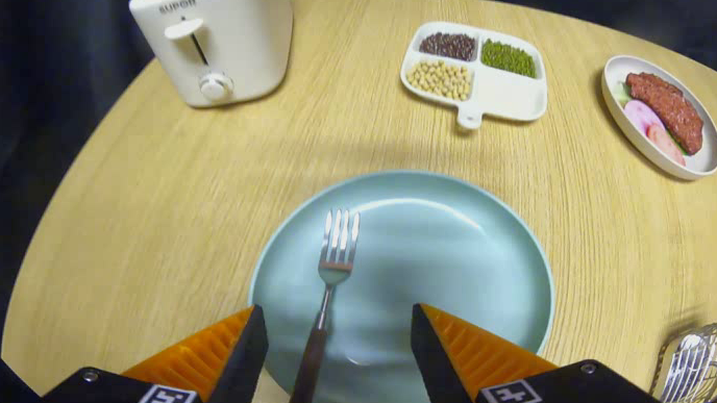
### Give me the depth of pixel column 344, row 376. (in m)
0.210

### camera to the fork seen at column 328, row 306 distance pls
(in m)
0.235

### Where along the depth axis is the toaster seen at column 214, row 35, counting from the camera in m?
0.257

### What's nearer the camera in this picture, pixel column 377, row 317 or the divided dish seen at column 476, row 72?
pixel column 377, row 317

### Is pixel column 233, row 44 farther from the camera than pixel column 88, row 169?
no

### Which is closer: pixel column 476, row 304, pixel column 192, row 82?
pixel column 476, row 304

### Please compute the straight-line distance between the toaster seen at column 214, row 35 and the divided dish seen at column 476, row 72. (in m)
0.277

